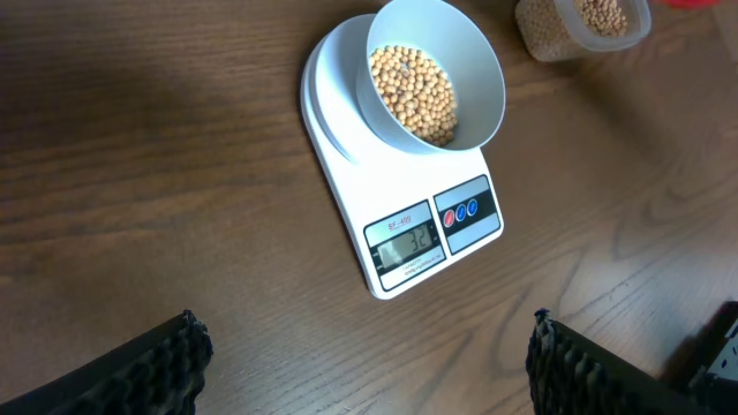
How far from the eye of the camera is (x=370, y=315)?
0.989ft

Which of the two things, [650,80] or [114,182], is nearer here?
[114,182]

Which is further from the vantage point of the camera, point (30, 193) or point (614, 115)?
point (614, 115)

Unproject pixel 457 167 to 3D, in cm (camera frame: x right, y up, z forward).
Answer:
(7.7, 3.6, 33.8)

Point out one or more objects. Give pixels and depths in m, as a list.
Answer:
- display (411, 241): 0.309 m

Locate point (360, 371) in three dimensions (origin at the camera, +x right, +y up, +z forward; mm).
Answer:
(-9, -127, 290)

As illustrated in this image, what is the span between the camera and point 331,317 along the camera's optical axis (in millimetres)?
287

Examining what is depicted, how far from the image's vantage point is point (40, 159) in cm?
22.6

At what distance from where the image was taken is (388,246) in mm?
298

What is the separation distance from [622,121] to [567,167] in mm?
151

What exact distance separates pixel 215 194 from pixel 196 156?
3.0cm

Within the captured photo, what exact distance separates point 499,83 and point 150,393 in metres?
0.29

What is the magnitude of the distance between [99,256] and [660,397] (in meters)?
0.28

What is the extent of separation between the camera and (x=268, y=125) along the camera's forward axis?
0.29 meters

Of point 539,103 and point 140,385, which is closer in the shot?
point 140,385

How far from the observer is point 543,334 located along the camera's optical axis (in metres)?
0.10

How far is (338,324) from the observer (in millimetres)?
289

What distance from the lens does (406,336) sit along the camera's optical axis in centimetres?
31.2
